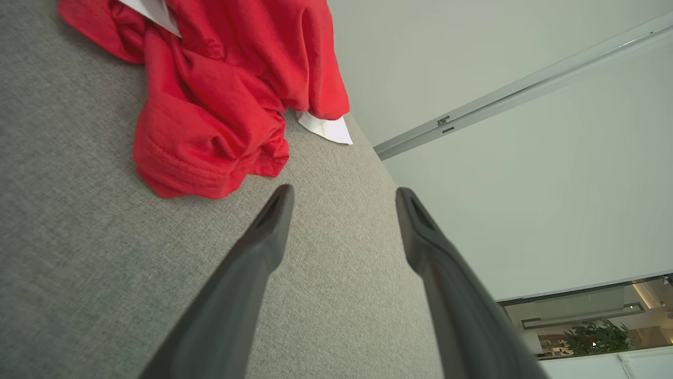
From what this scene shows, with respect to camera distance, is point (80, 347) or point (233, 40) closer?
point (80, 347)

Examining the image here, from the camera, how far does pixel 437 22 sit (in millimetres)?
587

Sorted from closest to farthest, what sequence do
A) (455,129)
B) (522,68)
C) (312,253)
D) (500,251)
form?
(312,253), (522,68), (455,129), (500,251)

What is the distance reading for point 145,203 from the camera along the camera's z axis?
13.4 centimetres

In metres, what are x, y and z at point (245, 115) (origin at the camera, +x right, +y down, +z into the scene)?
(-0.050, -0.038, 0.143)

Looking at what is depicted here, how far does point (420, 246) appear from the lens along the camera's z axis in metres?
0.078

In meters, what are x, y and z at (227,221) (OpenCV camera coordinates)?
(-0.071, 0.026, 0.168)

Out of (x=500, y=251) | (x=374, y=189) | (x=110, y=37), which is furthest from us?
(x=500, y=251)

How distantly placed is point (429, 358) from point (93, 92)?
0.438 metres

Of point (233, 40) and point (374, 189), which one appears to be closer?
point (233, 40)

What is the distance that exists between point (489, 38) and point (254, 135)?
2.220 feet

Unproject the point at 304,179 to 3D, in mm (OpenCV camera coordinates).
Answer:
(-29, -3, 244)

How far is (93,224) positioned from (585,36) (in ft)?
2.907

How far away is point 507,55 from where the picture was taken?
23.69 inches

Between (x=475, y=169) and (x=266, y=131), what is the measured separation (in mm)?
819

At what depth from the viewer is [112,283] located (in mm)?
115

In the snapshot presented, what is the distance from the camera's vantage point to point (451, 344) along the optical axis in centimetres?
6.0

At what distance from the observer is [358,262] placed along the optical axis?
274mm

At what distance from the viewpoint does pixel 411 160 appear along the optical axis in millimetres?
839

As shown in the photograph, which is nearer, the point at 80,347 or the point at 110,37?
the point at 80,347

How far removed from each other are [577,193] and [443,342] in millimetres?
1043

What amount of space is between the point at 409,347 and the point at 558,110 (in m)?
0.734

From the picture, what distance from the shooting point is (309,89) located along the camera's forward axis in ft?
0.657
